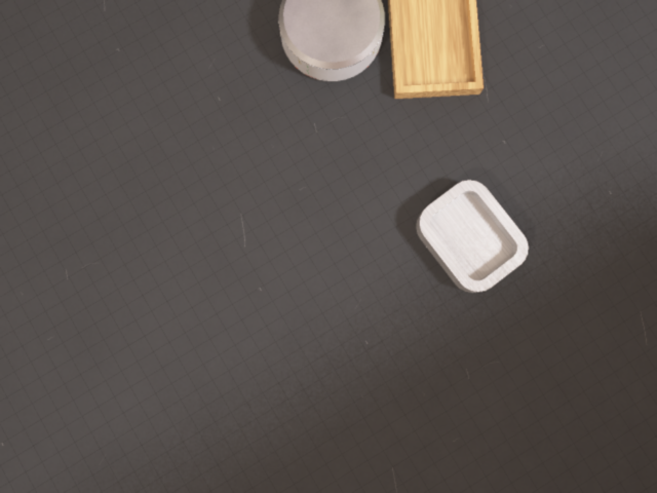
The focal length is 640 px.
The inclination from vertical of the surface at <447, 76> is 90°.
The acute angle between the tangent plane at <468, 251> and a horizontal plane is 0°.
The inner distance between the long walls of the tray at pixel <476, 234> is 1.8 inches.
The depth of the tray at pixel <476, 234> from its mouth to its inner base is 0.5 inches.
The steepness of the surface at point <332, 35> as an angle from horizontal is 0°.
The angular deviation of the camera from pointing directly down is 6°.
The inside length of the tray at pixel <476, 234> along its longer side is 2.5 inches.
